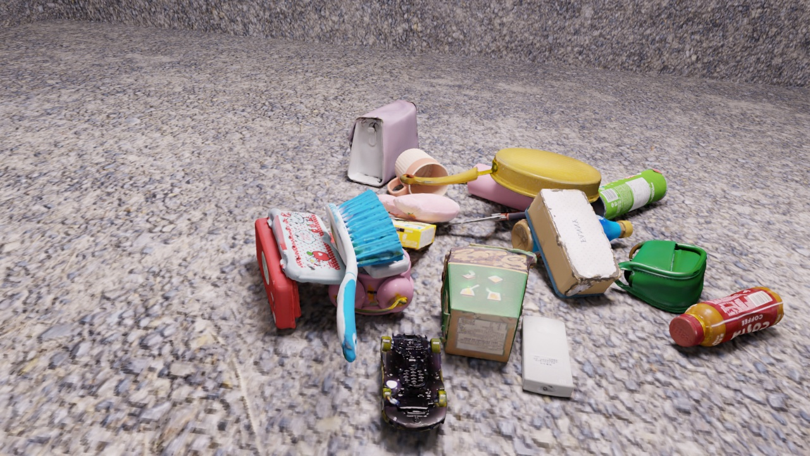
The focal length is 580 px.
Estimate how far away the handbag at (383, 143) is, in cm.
124.0
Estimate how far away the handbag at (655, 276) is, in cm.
88.4
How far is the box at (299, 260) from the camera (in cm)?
79.2
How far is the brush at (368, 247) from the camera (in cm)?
68.8
